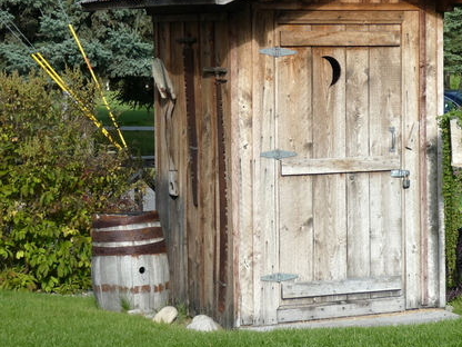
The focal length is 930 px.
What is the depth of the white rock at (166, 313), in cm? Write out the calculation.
Opposite edges: (154, 315), (177, 315)
Physical size ≈ 18.5 cm
Apparent size = 177 − 154 = 23 px
Distance = focal length × physical size / apparent size = 930 × 18.5 / 23 = 748.0 cm
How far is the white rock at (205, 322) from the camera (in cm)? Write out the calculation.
Opposite edges: (187, 325), (221, 329)
Physical size ≈ 25.4 cm
Apparent size = √((221 − 187)² + (329 − 325)²) = 34 px
Distance = focal length × physical size / apparent size = 930 × 25.4 / 34 = 694.8 cm
